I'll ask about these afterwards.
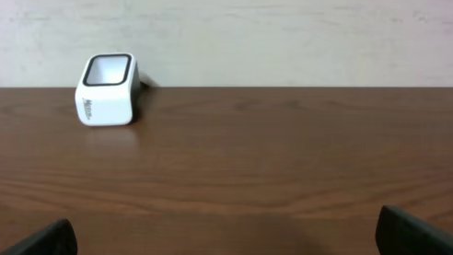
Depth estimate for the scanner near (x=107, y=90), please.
I'd estimate 45.0cm.
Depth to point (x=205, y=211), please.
Depth: 32.4cm.
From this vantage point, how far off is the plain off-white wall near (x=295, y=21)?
Approximately 53.2cm.
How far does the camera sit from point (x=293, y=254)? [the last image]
27.7cm, roughly.
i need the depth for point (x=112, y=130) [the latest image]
Maybe 47.0cm.
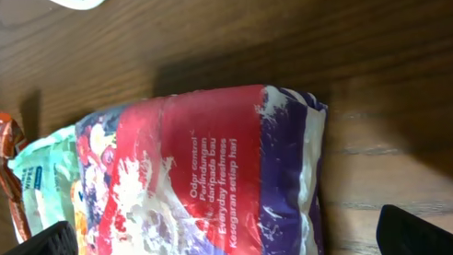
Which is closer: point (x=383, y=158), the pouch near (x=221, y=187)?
I'd say the pouch near (x=221, y=187).
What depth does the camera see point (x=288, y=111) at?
Point (x=288, y=111) sits about 10.2cm away.
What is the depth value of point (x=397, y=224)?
I'd estimate 8.6cm.
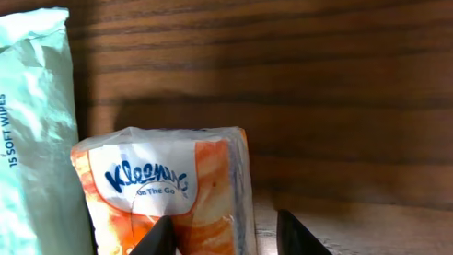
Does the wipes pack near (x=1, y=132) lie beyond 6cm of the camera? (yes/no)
yes
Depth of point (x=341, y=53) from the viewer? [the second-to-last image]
13.5cm or so.
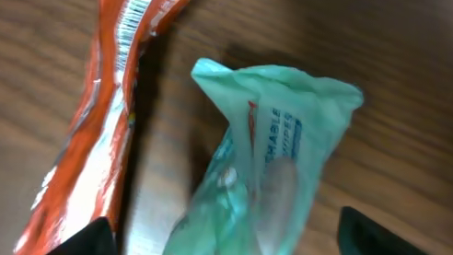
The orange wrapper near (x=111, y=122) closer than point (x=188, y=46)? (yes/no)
yes
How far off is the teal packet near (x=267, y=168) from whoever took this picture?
12.0cm.
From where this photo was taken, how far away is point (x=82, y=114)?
Somewhere near 14.4cm.
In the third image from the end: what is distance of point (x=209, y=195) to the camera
10.8cm, roughly.
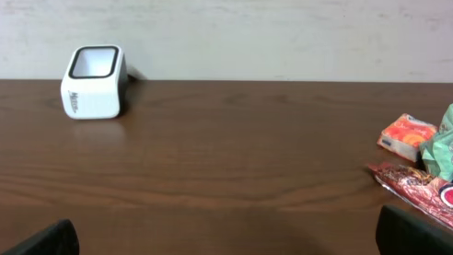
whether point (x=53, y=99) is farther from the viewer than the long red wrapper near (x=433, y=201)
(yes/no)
yes
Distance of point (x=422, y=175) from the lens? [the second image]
Somewhere near 12.1cm.
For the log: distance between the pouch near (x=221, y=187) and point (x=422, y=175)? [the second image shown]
The distance is about 8.1cm.
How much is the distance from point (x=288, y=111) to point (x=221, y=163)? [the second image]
Just about 3.0cm.
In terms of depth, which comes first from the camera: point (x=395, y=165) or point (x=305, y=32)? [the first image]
Point (x=395, y=165) is closest.
